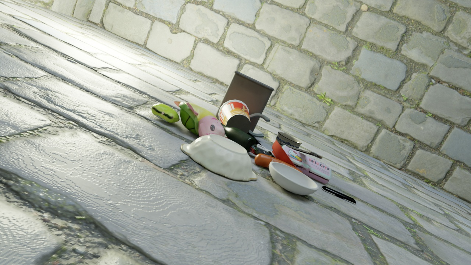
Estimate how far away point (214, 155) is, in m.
0.85
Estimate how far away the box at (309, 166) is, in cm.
121.4
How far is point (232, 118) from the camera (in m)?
1.24
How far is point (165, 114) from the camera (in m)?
1.03
